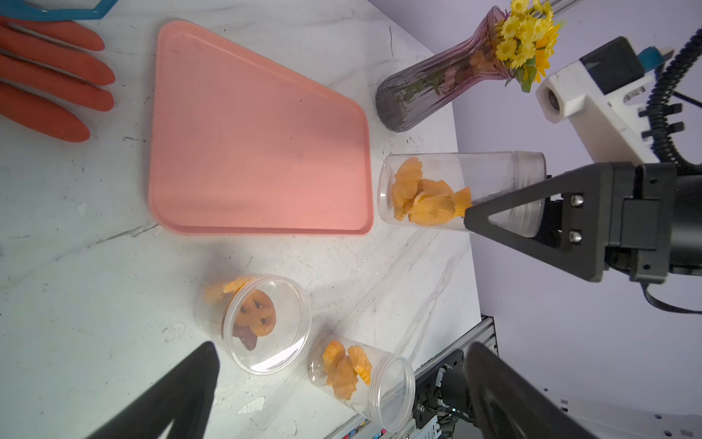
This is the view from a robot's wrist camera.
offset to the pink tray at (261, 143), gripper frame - left 10.8 cm, then up 2.2 cm, then forward 26.3 cm
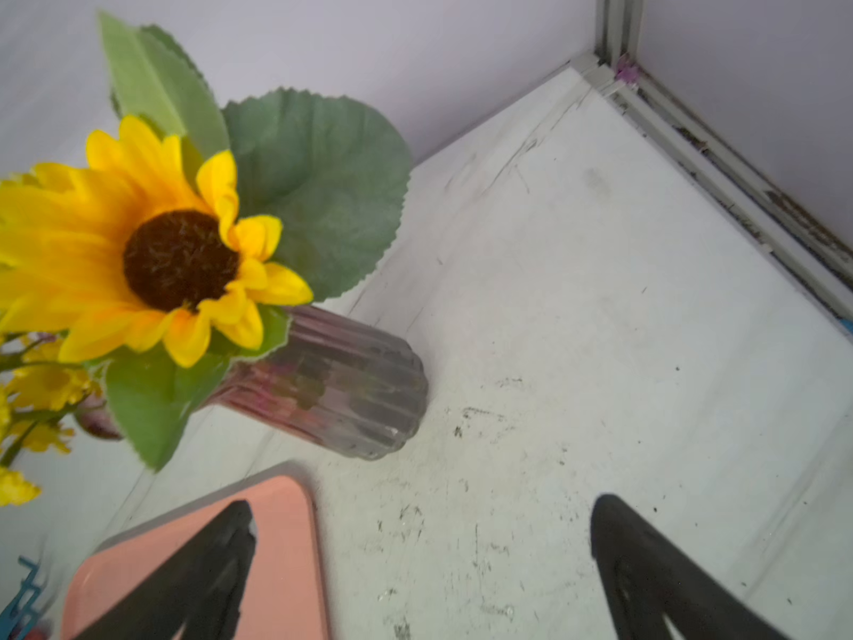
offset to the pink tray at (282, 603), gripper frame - left 11.6 cm, then down 24.7 cm, then forward 10.2 cm
